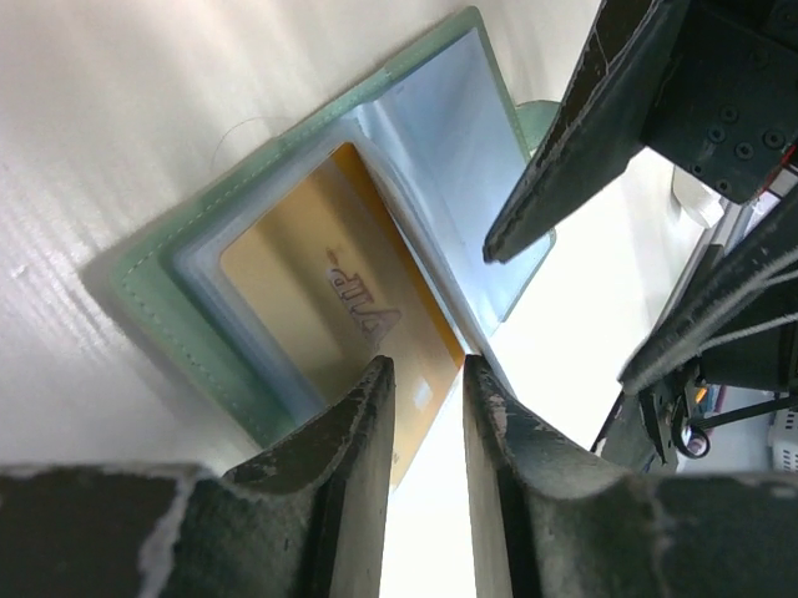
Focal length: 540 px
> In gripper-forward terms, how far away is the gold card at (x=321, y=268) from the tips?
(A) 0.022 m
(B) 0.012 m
B
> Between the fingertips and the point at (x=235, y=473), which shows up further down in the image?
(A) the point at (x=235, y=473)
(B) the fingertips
A
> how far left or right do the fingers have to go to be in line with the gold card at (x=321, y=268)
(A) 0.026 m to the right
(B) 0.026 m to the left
B
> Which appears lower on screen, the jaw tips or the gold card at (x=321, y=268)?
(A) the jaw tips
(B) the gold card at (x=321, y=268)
A
